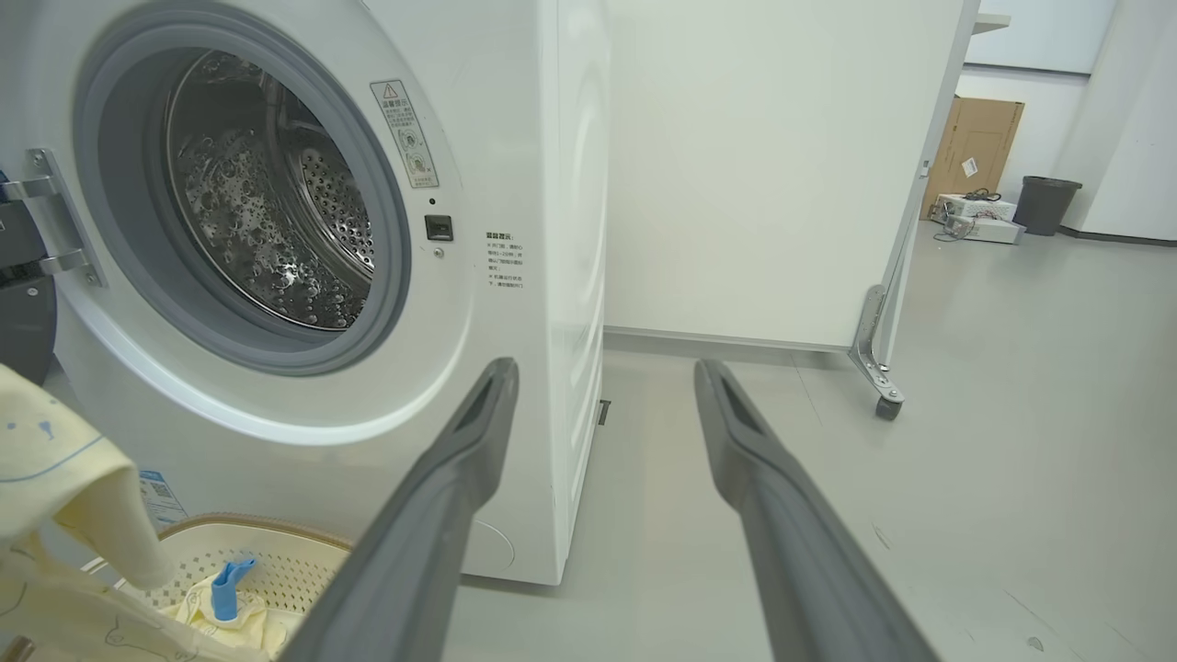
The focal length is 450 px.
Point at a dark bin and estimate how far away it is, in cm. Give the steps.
Location: (1047, 203)
Edge pixels: (1019, 199), (1065, 211)
Size in the image = √((1065 - 1019)² + (211 - 199)²) = 48 px
Physical size ≈ 26.1 cm
Depth = focal length · physical size / size in the image = 450 · 26.1 / 48 = 244.7 cm
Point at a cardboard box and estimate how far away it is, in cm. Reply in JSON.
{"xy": [979, 138], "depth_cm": 245.6}
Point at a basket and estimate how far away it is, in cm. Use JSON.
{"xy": [276, 542], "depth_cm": 41.8}
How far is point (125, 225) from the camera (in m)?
0.36
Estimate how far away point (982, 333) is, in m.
1.11
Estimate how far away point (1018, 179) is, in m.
2.51
